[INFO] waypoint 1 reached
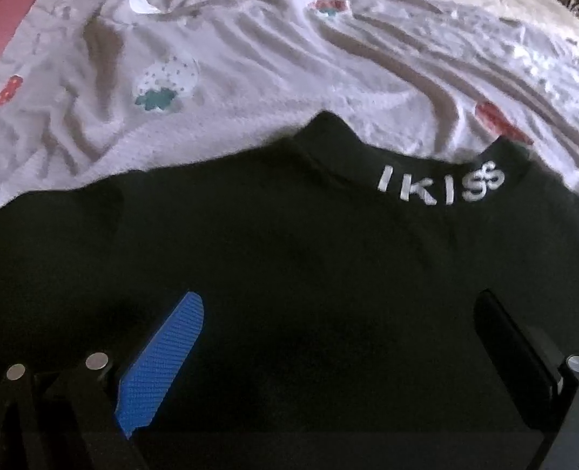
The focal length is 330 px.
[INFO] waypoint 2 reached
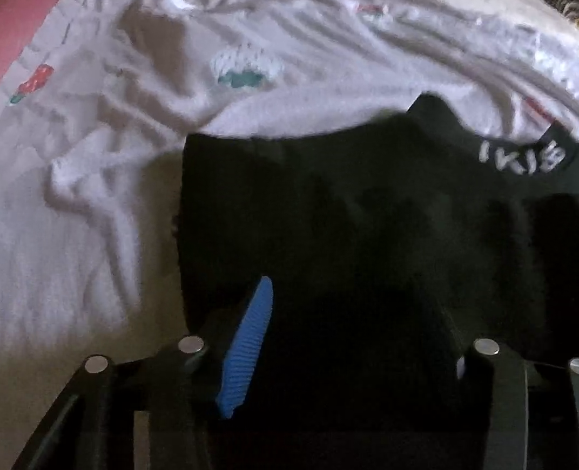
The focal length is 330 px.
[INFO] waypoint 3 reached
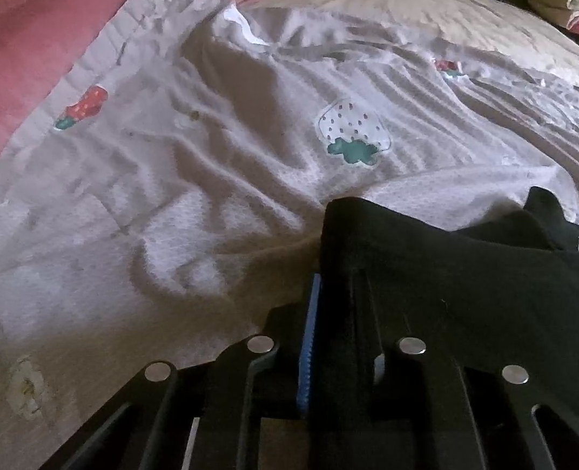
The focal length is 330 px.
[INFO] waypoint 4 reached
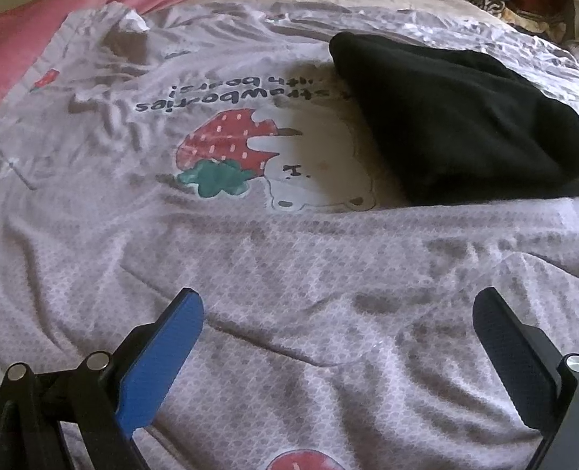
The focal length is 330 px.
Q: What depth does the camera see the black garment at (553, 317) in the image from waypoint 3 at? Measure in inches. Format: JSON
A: {"estimate_in": 5.0}
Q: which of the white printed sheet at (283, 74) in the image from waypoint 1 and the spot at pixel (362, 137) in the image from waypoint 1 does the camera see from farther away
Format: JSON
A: {"estimate": "white printed sheet at (283, 74) in the image from waypoint 1"}
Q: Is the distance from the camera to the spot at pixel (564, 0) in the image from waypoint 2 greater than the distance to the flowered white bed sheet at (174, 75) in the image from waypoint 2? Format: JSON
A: {"estimate": true}
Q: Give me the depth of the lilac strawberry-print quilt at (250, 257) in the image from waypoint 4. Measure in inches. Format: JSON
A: {"estimate_in": 7.2}
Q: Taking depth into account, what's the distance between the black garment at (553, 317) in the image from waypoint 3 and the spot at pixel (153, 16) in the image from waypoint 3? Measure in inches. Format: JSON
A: {"estimate_in": 20.3}
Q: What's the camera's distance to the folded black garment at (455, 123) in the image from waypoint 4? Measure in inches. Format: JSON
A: {"estimate_in": 7.6}
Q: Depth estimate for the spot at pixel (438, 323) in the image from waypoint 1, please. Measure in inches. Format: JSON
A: {"estimate_in": 5.5}
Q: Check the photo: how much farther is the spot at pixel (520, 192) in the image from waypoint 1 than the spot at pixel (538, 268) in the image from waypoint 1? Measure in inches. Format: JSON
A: {"estimate_in": 1.0}
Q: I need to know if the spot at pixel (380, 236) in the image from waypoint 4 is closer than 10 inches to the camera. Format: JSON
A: {"estimate": true}
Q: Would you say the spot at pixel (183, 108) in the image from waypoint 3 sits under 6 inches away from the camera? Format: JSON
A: {"estimate": false}
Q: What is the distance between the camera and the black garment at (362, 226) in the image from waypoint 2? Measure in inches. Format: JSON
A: {"estimate_in": 5.8}
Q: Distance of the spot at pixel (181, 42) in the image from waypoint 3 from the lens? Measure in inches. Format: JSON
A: {"estimate_in": 14.3}
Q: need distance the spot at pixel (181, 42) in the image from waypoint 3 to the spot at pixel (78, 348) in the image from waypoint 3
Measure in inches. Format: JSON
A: {"estimate_in": 14.9}
